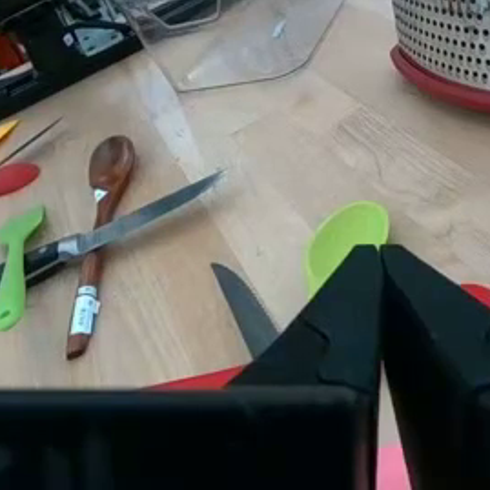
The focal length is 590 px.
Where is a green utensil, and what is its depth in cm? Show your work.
Pixel: (354, 228)
Opposite edges: (305, 267), (384, 208)
Size in the image = √((384 - 305)² + (267 - 208)²) = 99 px
Real size ≈ 5.5 cm
Depth = focal length × real size / size in the image = 590 × 5.5 / 99 = 32.8 cm
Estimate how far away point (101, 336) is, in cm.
34.1
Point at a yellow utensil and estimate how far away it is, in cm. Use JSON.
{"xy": [0, 130], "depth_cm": 65.2}
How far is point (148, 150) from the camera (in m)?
0.508
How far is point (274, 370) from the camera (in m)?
0.062
